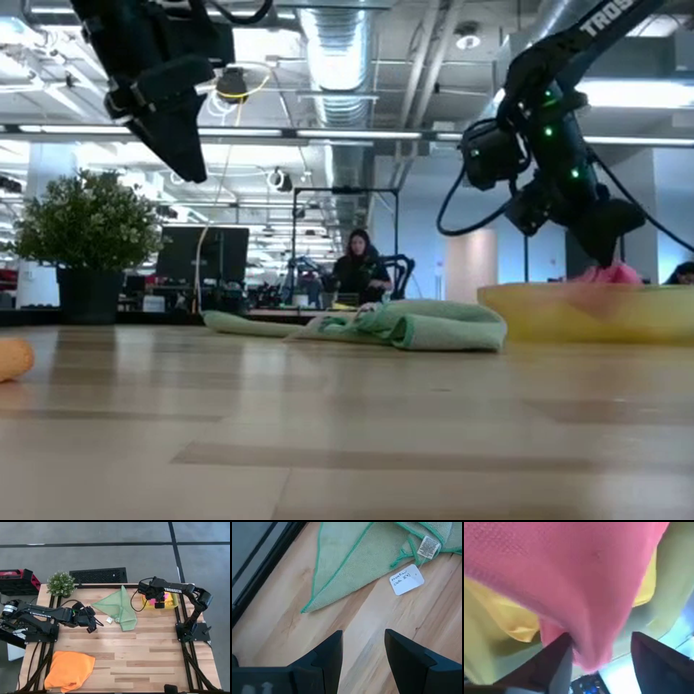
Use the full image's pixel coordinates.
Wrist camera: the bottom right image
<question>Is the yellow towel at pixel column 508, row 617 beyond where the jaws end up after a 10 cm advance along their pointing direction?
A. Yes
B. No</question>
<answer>B. No</answer>
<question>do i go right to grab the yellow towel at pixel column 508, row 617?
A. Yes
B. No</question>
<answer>B. No</answer>
